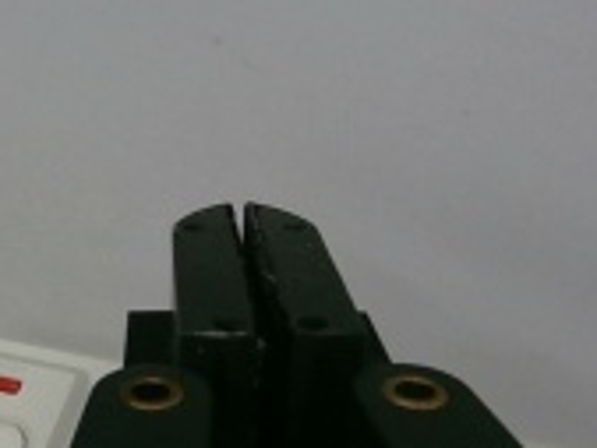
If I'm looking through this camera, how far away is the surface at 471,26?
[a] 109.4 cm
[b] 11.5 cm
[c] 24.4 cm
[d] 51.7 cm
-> [c]
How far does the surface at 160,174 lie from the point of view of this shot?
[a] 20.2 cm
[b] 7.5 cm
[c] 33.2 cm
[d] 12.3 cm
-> [a]
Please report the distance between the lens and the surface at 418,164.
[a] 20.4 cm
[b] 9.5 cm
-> [a]
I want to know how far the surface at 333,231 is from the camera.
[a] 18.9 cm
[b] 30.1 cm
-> [a]
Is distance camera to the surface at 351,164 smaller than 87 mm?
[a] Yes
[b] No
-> [b]
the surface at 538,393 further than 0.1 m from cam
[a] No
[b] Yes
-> [b]
